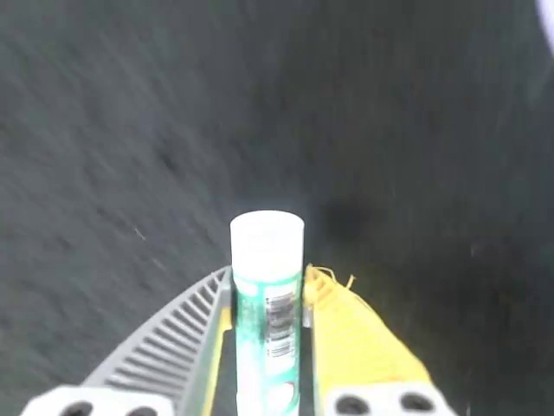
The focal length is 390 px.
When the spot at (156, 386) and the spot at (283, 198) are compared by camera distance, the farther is the spot at (283, 198).
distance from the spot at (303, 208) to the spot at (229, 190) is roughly 3.5 cm
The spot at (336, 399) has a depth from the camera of 7.8 cm.
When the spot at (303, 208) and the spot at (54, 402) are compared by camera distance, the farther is the spot at (303, 208).
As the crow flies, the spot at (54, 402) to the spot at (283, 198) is 12.1 cm.
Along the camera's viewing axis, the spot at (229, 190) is 18.2 cm out.
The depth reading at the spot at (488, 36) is 16.6 cm.
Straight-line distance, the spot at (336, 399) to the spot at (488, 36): 16.1 cm.
